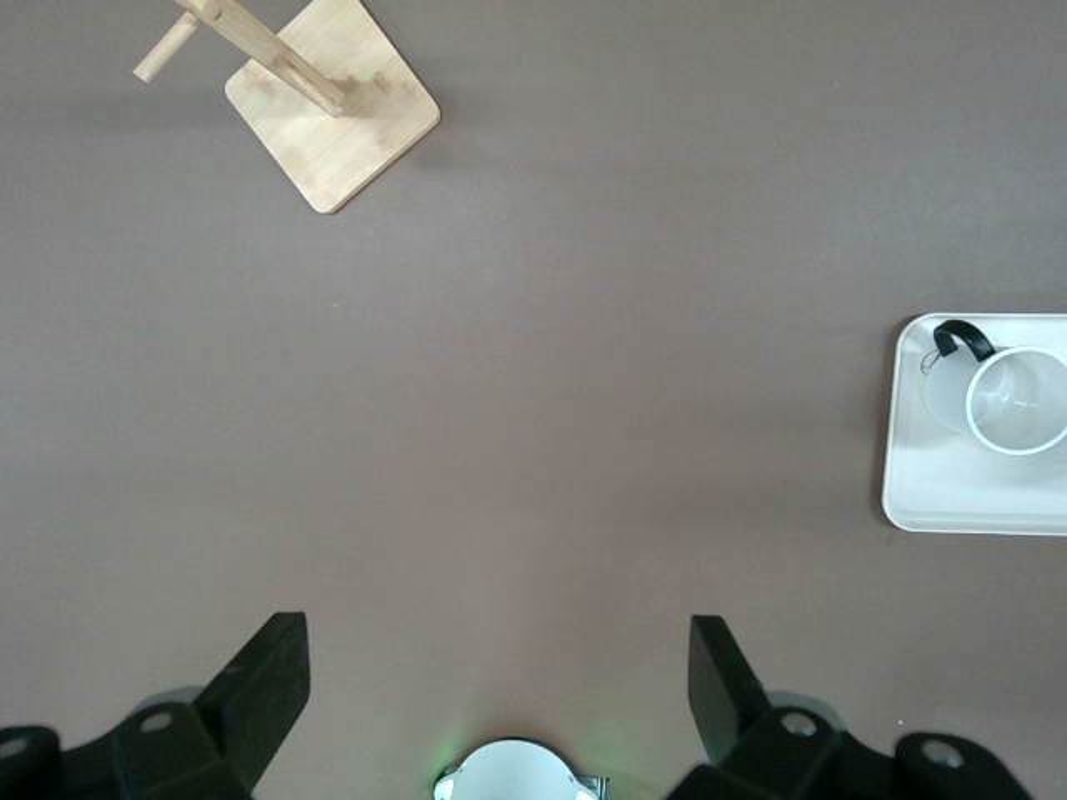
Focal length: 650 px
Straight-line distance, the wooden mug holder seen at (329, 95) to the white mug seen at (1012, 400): 72 centimetres.
